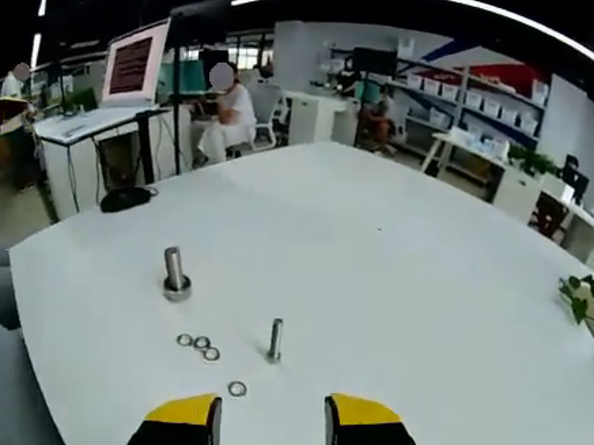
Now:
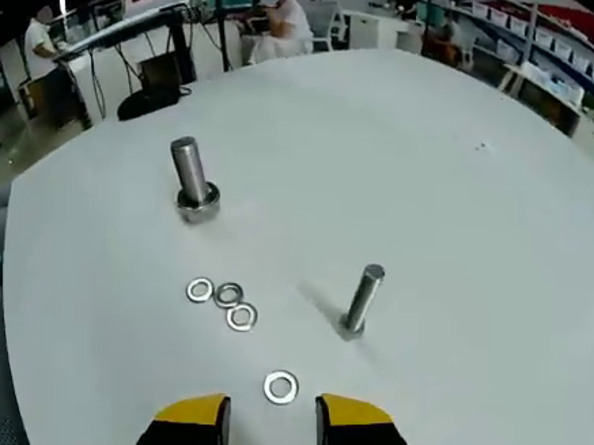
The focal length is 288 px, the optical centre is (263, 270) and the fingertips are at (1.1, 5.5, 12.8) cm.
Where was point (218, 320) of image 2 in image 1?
[195, 357]
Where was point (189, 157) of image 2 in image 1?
[175, 260]
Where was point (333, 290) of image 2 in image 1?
[263, 338]
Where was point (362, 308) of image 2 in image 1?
[276, 342]
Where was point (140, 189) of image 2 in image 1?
[132, 275]
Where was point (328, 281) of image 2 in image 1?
[263, 328]
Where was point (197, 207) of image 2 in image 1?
[177, 291]
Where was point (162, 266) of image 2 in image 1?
[156, 327]
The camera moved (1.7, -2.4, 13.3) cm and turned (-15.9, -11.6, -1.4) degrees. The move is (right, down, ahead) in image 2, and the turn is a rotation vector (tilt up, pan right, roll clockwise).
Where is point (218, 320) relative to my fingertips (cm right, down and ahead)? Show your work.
In image 1: (195, 357)
Lens distortion: too large to triangulate
Estimated depth: about 17.4 cm
Right of the camera = (x - centre x) * depth / focal length = (218 - 263) * 17.4 / 288 = -2.7 cm
Down from the camera = (y - centre y) * depth / focal length = (320 - 270) * 17.4 / 288 = 3.0 cm
From the fingertips = (right, down, depth) - fingertips = (-2.7, 3.0, 17.4) - (1.1, 5.5, 12.8) = (-3.8, -2.5, 4.6) cm
If I closed now, would that point be between the fingertips? no
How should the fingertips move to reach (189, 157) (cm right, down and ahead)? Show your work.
In image 1: (175, 260)
Lens distortion: small
Corrected for the turn = (175, 260) rotated by (15.9, 11.6, 1.4) degrees = (235, 177)
Disparity in x = 235 - 189 = 46 px
Pixels from centre = 235 - 263 = -28 px
Depth = (focal length * move right - pixels from centre * move ahead) / disparity = (288 * 1.7 - (-28) * 13.3) / 46 = (489.6 - (-372.4)) / 46 = 862 / 46 = 18.7 cm
Right of the camera: about -5.2 cm
Down from the camera: about -8.0 cm
From the fingertips = (right, down, depth) - fingertips = (-5.2, -8.0, 18.7) - (1.1, 5.5, 12.8) = (-6.3, -13.5, 5.9) cm
If I closed now, would that point be between the fingertips? no
